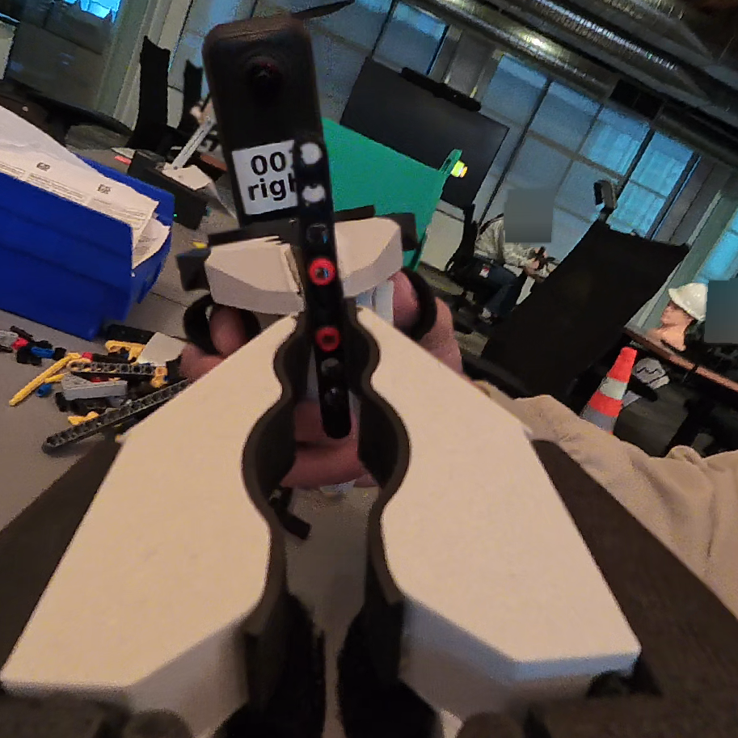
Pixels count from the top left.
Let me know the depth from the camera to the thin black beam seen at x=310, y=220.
130 millimetres
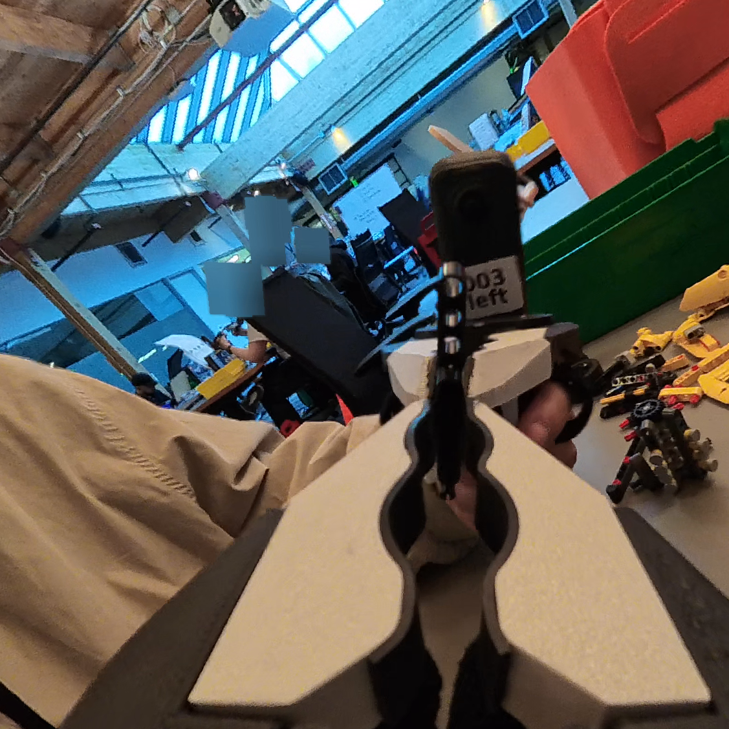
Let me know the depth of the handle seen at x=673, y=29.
628 millimetres
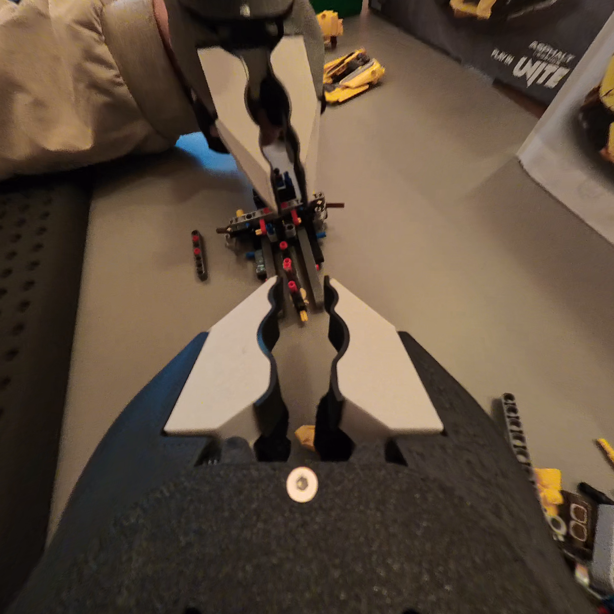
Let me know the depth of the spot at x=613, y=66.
177 millimetres
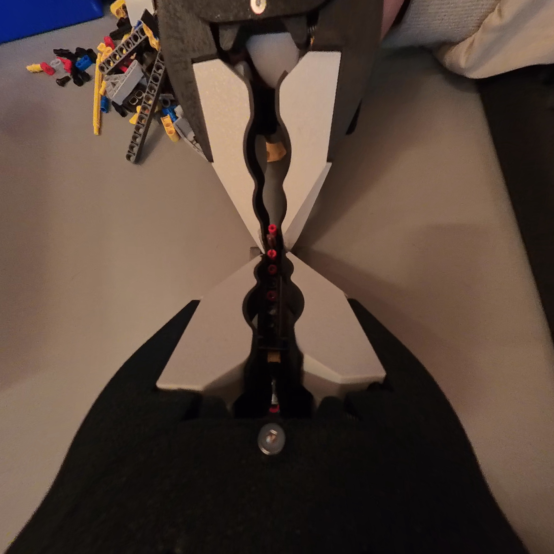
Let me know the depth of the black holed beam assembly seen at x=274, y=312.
142 millimetres
